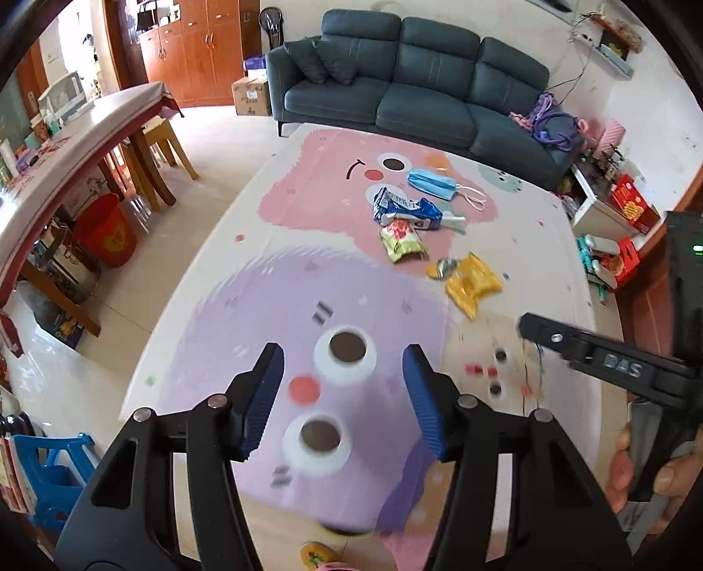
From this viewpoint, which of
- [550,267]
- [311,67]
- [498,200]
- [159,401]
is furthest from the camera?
[311,67]

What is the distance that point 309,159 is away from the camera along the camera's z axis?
0.527 meters

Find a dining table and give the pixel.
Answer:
(66, 162)

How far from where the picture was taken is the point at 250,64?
179.2 centimetres

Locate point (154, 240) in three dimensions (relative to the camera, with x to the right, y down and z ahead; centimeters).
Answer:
(-107.9, -20.3, 126.4)

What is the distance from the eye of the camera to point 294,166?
510 millimetres

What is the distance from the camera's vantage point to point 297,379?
29.8 centimetres

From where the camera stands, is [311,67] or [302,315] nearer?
[302,315]

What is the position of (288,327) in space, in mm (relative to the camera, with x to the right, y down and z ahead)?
(-69, 64, 333)

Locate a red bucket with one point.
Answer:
(107,234)

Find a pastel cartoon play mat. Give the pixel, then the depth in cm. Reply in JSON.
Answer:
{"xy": [322, 197], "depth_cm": 46.3}

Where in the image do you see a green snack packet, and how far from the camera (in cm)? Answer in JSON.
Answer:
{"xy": [402, 242], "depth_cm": 38.1}

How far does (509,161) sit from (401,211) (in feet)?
5.207

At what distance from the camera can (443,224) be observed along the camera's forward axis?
446 mm

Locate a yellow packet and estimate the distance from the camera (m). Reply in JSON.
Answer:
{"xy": [472, 281], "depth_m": 0.369}

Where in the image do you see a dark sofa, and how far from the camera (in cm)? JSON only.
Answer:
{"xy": [408, 83], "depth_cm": 176.0}

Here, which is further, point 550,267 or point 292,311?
point 550,267

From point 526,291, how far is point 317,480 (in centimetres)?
41.5

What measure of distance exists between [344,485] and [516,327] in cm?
32.2

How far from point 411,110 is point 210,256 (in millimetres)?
1601

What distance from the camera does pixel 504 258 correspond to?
0.415m

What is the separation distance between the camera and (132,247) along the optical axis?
1197 millimetres

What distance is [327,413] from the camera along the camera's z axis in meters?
0.278
